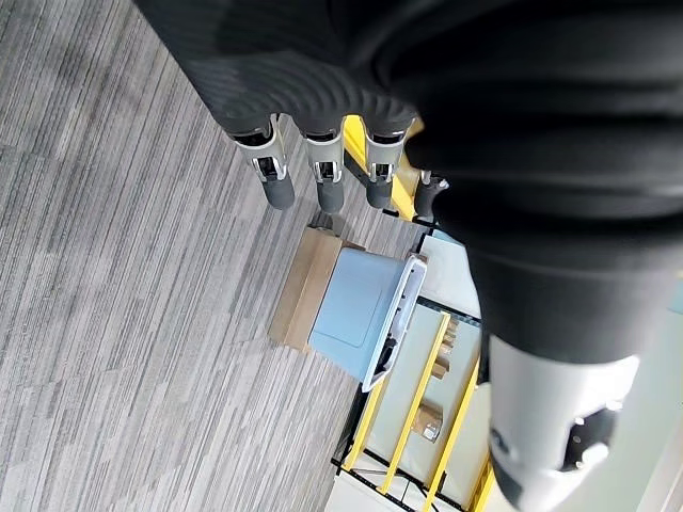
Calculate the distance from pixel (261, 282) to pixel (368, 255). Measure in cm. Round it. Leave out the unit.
35
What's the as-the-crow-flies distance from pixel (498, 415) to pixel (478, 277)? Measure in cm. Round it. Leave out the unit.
3
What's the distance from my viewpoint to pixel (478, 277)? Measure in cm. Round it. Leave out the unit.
7
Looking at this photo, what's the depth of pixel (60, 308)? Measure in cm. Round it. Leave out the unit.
57
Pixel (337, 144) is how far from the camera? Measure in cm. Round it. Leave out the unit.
15
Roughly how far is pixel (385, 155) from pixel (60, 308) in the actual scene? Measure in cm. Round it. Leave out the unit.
67
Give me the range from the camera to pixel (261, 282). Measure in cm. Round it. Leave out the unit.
103
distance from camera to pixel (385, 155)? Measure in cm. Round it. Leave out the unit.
15
